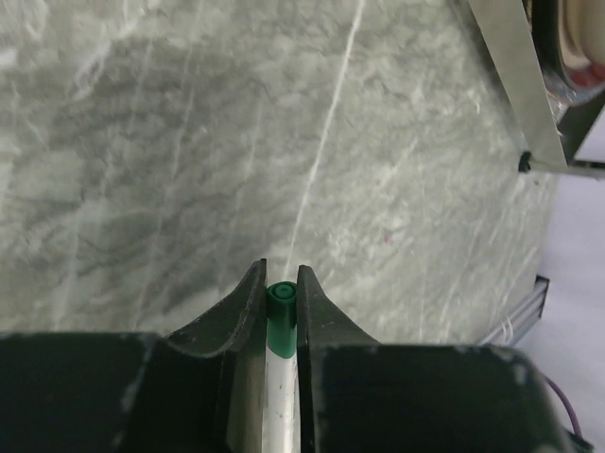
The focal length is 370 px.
Operator: Estimate the distance between the camera and pixel (544,229).
Robot: 50.6 cm or so.
Operator: Along the viewing direction, how far away is the green pen?
Robot: The green pen sits about 12.6 cm away.
